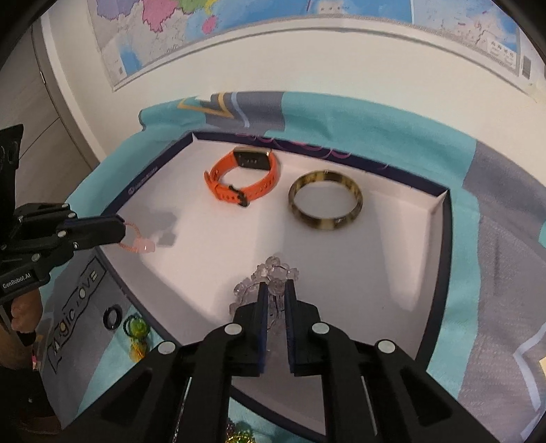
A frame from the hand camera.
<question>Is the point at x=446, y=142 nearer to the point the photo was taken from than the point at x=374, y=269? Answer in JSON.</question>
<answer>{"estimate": false}</answer>
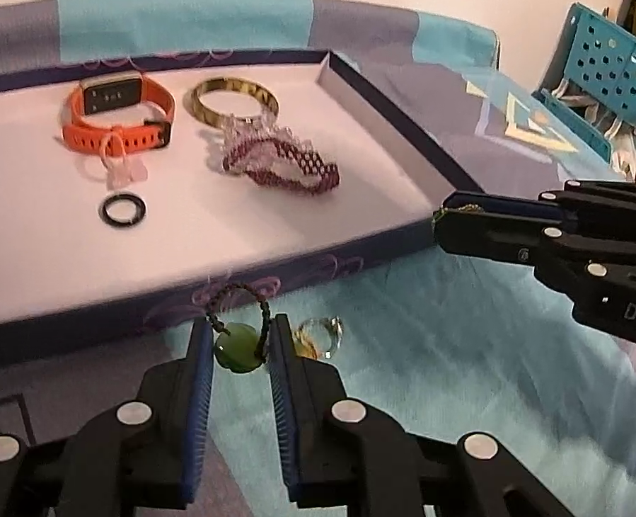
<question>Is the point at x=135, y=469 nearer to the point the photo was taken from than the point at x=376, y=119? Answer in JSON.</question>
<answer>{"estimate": true}</answer>
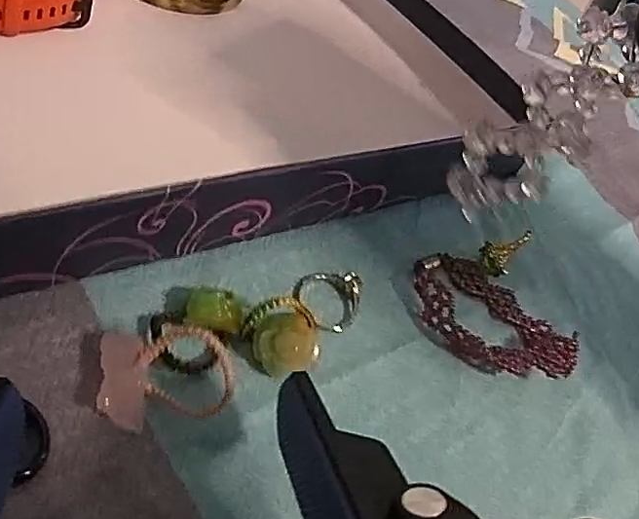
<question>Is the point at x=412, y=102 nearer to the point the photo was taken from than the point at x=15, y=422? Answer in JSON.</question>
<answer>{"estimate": false}</answer>
